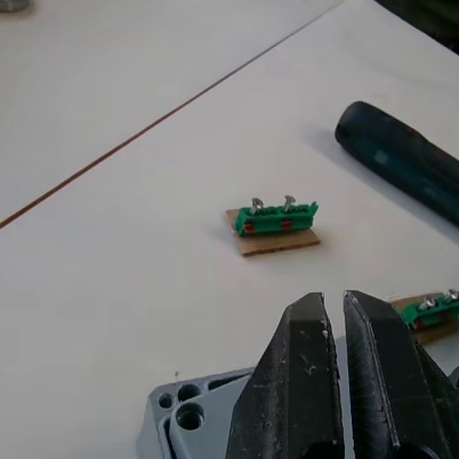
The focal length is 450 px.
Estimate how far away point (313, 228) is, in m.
0.273
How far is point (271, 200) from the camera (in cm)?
27.3
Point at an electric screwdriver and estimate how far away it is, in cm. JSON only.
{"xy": [389, 147], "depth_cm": 31.6}
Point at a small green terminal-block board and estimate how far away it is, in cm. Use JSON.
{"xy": [268, 219], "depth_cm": 24.2}
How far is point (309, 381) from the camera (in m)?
0.067
